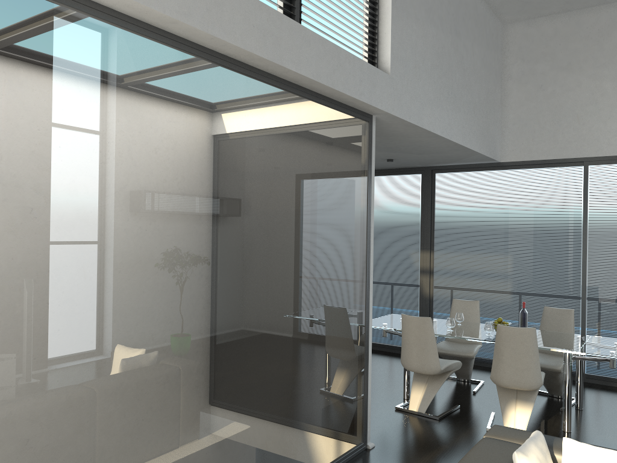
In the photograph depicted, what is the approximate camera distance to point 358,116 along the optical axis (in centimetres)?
415

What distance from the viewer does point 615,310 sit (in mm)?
6250

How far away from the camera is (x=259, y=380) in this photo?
3197 millimetres

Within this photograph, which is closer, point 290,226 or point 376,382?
point 290,226

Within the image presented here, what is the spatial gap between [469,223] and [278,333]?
4630mm

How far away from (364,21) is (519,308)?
435 centimetres

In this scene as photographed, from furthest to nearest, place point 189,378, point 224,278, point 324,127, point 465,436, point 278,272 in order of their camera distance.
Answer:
1. point 465,436
2. point 324,127
3. point 278,272
4. point 224,278
5. point 189,378

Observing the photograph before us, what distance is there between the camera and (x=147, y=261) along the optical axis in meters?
2.50

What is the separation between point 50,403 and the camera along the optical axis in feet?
6.95

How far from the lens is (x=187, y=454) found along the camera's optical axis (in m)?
2.72

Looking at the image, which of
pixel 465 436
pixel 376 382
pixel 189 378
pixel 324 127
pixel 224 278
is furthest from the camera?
pixel 376 382

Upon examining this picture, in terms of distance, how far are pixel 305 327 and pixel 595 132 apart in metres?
4.79

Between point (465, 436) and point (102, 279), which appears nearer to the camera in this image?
point (102, 279)

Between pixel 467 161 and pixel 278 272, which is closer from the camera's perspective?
pixel 278 272

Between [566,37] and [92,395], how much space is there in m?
6.69

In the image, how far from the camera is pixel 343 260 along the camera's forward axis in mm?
3986

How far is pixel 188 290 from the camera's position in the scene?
271cm

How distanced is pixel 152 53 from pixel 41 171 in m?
0.80

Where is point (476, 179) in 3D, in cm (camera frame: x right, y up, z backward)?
(227, 69, -720)

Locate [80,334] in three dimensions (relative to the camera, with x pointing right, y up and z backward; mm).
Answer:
(-948, -430, -2221)

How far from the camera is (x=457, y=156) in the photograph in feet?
21.5

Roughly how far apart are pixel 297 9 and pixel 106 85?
61.0 inches

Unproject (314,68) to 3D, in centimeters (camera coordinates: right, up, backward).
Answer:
(4, 102, -336)
